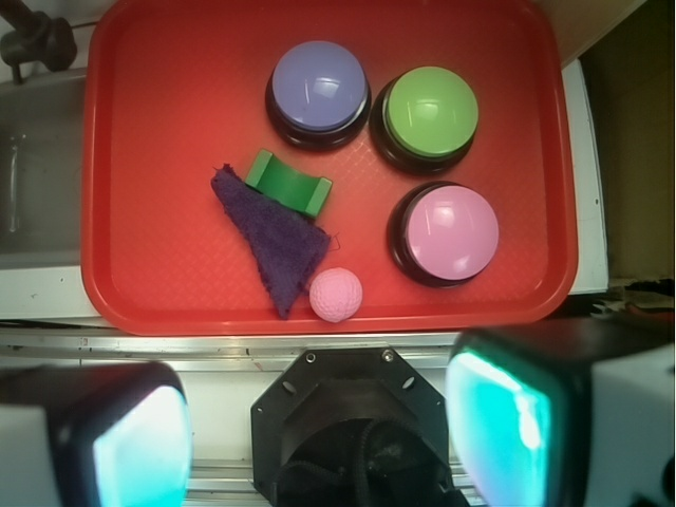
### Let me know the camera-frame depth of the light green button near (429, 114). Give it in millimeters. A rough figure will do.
260

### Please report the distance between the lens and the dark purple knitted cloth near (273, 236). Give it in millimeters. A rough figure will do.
271

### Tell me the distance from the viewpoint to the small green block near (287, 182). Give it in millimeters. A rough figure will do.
277

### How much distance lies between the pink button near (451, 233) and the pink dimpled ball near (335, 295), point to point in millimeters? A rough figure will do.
98

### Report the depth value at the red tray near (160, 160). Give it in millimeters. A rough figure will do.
287

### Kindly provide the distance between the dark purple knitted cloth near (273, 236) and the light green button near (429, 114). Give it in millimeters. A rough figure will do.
151

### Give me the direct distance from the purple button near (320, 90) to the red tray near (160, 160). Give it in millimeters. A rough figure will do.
145

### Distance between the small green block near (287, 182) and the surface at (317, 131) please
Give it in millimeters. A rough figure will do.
45

